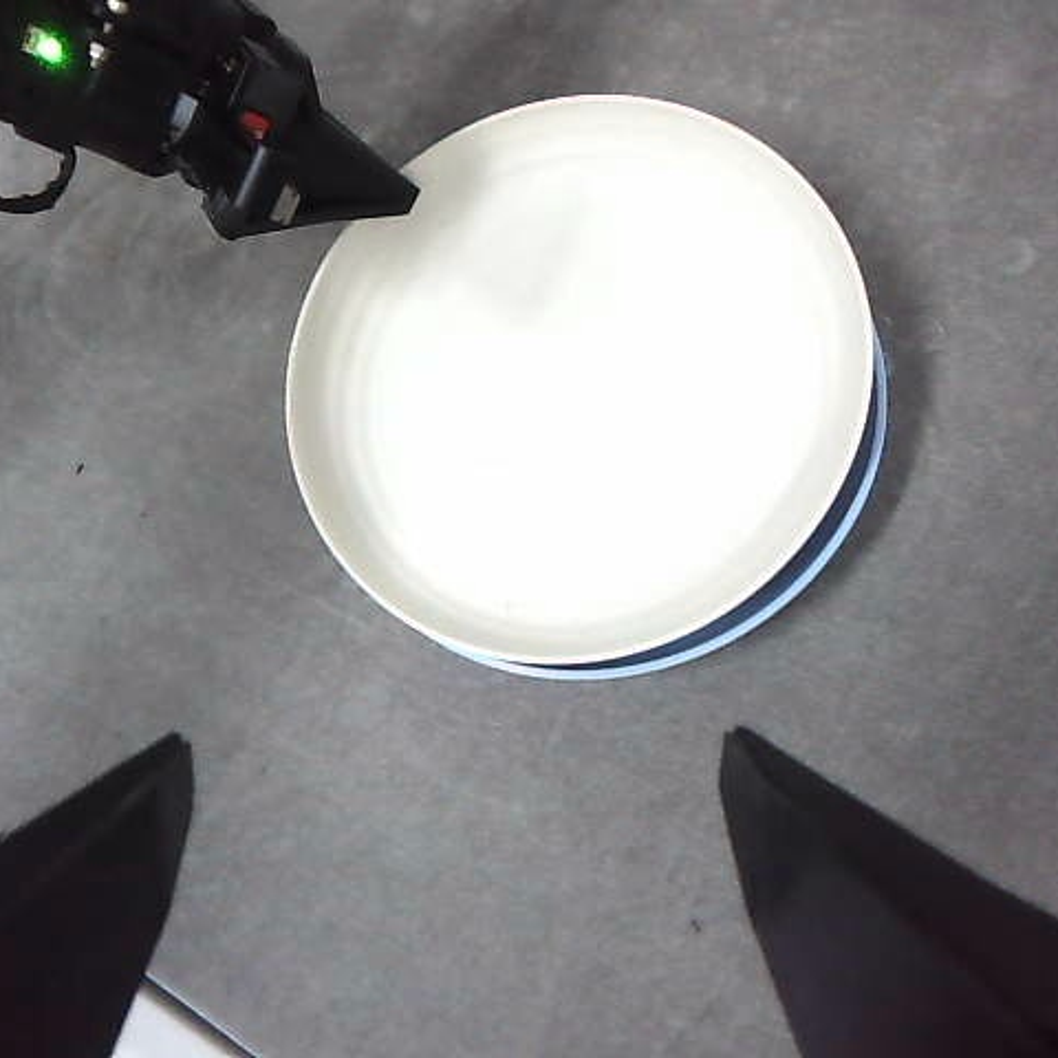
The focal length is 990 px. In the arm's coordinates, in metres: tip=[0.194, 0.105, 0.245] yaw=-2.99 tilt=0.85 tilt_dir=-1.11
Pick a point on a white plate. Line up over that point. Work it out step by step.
White plate: pixel (583, 375)
Going straight down, the gripper lands at: (682, 900)
Gap right in the image ≈ -0.019 m
Gap up in the image ≈ 0.188 m
Image right, in the arm's axes = (cos(yaw), sin(yaw)) = (cos(-2.99), sin(-2.99)) = (-0.989, -0.151)
Image up, in the arm's axes = (-sin(yaw), cos(yaw)) = (0.151, -0.989)
Move = gap right * image right + gap up * image up = -0.019 * (-0.989, -0.151) + 0.188 * (0.151, -0.989) = (0.047, -0.183) m
New position = tip + move = (0.194, 0.105) + (0.047, -0.183) = (0.241, -0.078) m
Length of the move = sqrt(0.047^2 + (-0.183)^2) = 0.189 m
Lined up to begin with (within 0.02 m)? 0.189 >= 0.02, so no
